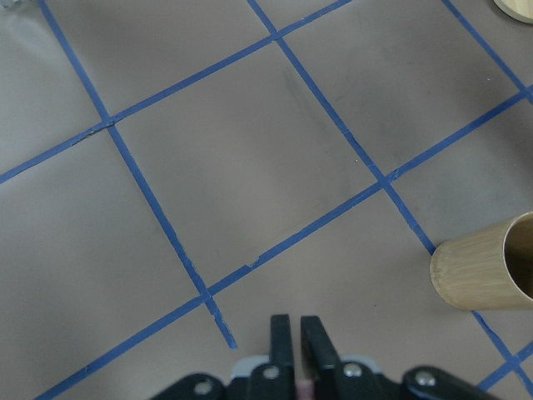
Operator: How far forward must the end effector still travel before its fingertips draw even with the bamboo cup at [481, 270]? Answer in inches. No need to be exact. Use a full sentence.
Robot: In the gripper's forward direction, the gap from the tips to the bamboo cup at [481, 270] measures 7 inches.
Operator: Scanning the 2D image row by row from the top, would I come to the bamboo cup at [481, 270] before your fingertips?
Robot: Yes.
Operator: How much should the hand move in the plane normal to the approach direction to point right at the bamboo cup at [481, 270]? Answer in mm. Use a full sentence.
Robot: The alignment correction needed for the bamboo cup at [481, 270] in the gripper's frame is 177 millimeters to the right and 21 millimeters down.
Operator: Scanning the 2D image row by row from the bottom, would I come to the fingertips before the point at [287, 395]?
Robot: No.
